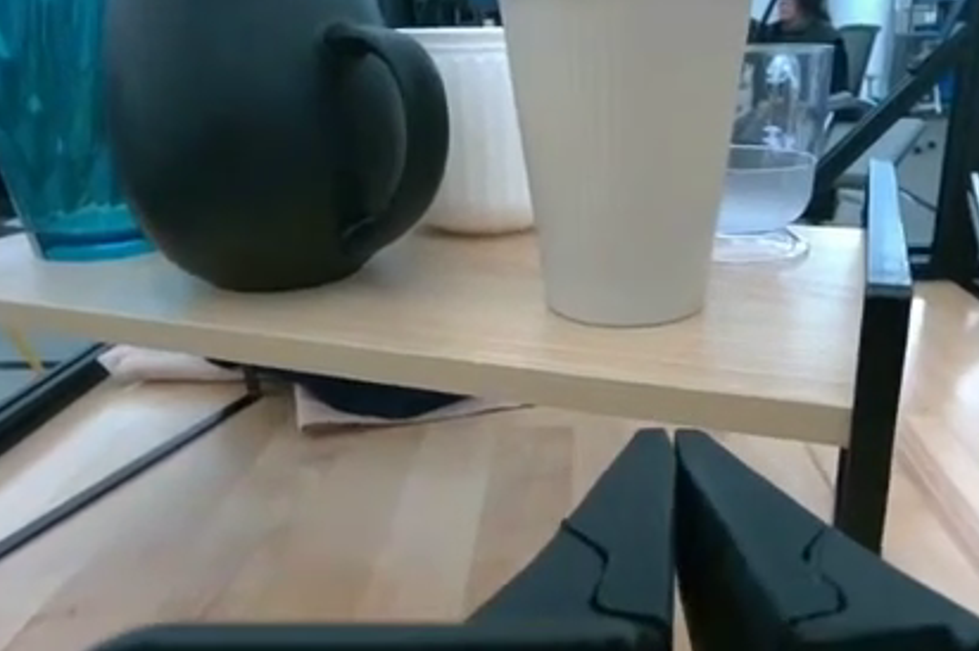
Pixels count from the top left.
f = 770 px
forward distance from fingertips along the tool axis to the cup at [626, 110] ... 13.0 centimetres
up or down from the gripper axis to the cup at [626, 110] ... Up
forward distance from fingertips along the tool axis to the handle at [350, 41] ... 16.7 centimetres
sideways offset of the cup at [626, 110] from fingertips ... Left 0.4 centimetres
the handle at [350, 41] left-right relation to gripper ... Left
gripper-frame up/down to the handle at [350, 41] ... Up 6.0 centimetres
